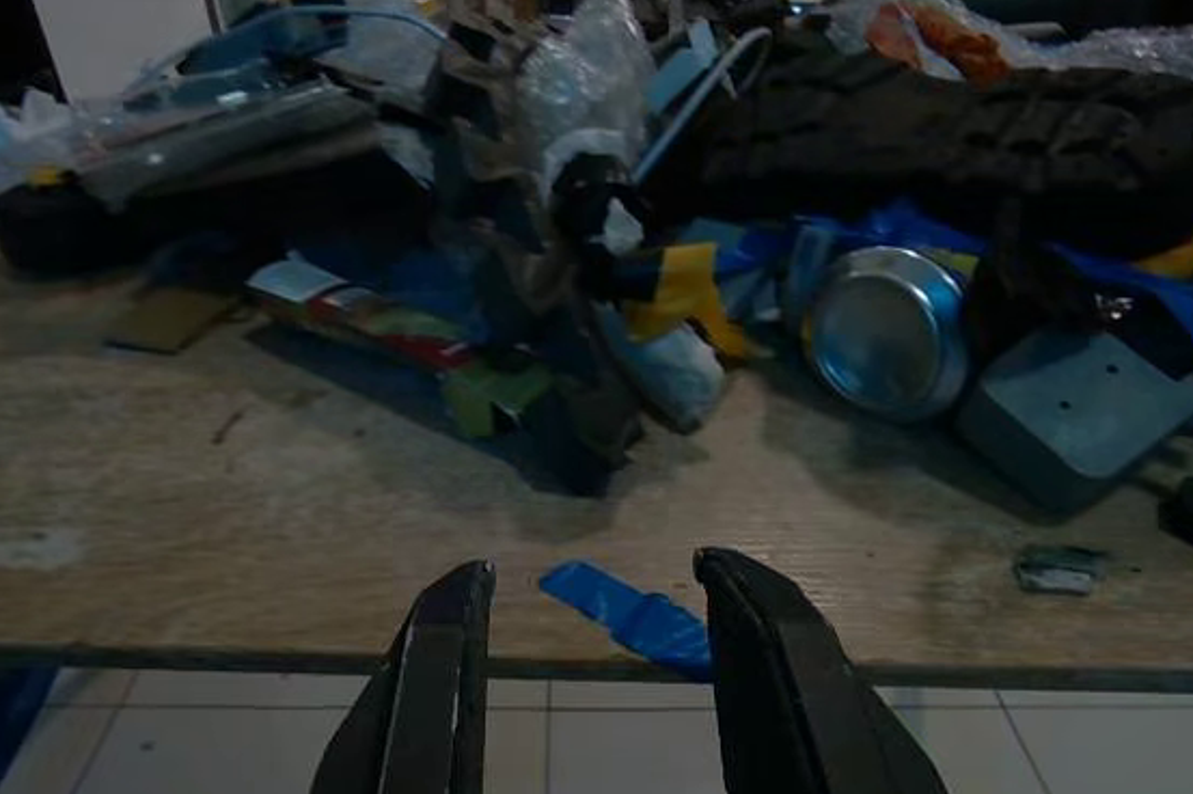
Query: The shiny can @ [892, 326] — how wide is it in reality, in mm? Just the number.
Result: 56
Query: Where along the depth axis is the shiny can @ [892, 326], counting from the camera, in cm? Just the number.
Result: 29.9
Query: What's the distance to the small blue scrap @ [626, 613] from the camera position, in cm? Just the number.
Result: 24.5
